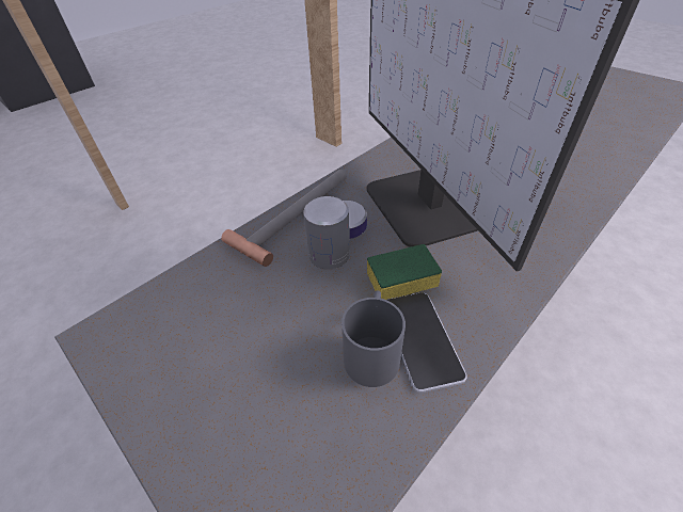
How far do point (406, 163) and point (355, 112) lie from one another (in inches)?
69.19

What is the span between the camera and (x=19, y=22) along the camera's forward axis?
129.9 cm

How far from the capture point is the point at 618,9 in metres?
0.33

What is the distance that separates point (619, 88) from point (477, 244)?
2.919 feet

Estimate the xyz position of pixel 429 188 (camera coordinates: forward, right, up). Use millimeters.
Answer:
(760, 172, 133)

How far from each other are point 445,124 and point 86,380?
663 millimetres

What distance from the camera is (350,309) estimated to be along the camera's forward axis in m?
0.51

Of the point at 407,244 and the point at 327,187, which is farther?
the point at 327,187

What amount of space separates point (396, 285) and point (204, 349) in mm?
308

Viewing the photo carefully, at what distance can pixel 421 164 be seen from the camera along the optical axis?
747 millimetres

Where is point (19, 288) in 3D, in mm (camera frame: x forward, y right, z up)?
(1535, -1272, -129)

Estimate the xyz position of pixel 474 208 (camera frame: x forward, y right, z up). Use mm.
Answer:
(617, 211, 75)

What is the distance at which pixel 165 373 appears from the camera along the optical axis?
21.81 inches

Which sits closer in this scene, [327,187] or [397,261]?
[397,261]

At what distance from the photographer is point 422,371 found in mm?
535

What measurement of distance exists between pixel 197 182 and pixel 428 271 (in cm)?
169.6

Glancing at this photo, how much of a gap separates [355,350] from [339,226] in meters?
0.22

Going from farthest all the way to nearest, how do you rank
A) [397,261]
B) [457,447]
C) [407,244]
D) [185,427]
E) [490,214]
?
[457,447] → [407,244] → [397,261] → [490,214] → [185,427]

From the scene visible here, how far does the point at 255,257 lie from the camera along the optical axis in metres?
0.69

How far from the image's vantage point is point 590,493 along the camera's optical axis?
0.98 m

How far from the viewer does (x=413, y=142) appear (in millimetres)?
751

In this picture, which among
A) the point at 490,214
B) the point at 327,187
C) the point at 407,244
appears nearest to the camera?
the point at 490,214

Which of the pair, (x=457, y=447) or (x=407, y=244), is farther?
(x=457, y=447)
